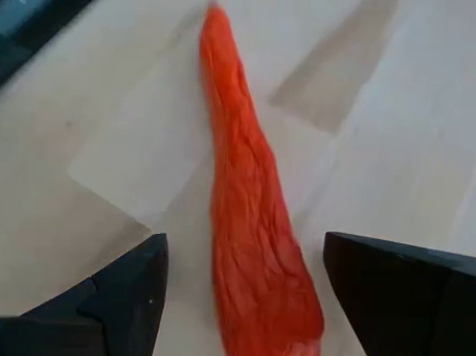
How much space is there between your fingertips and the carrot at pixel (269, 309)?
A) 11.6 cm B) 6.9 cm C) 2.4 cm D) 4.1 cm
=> C
